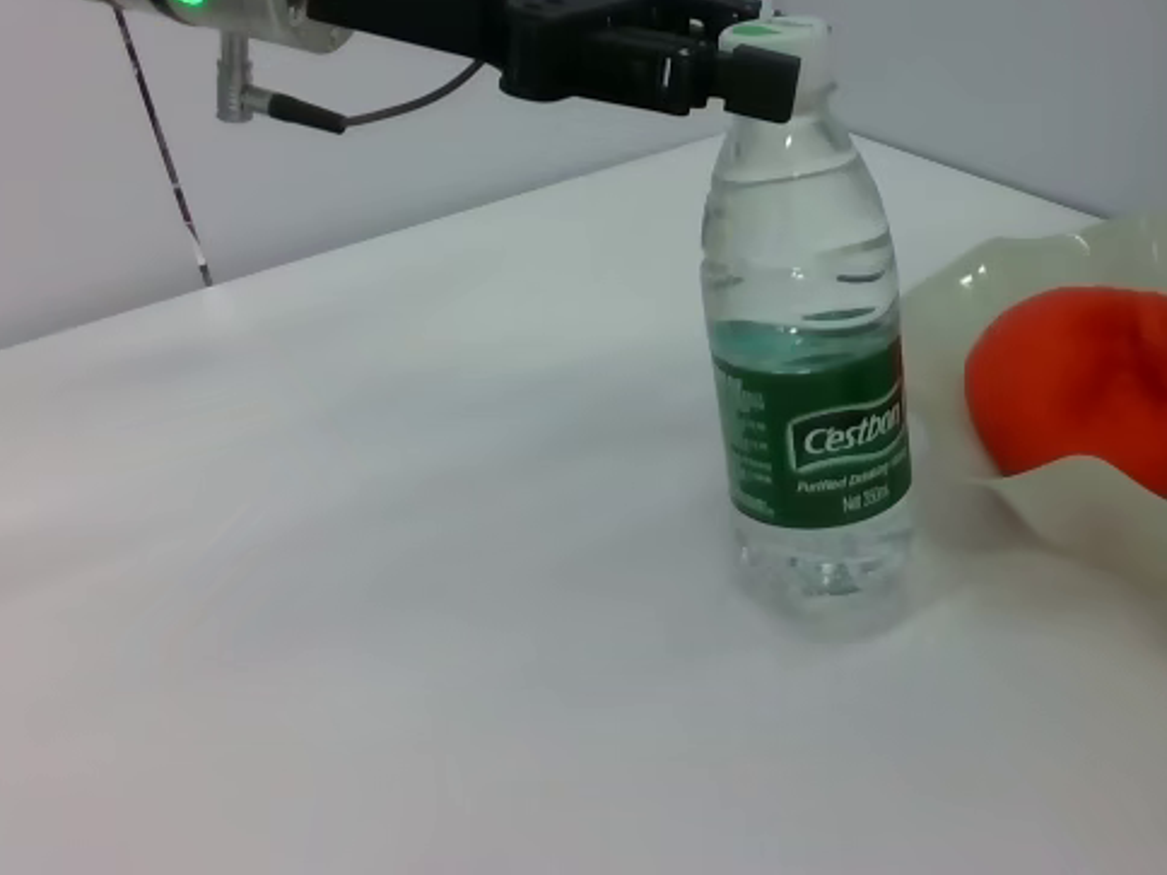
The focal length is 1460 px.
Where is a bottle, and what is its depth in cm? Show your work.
Pixel: (799, 283)
Edge pixels: (766, 19), (839, 598)
Span in the image = sqrt((839 - 766)**2 + (598 - 19)**2) = 584 px
Real span ~ 18.4 cm
Distance = focal length * real span / span in the image = 1460 * 18.4 / 584 = 46.0 cm
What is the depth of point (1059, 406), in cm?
49.3
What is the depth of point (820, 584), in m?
0.464
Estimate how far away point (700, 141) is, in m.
1.013
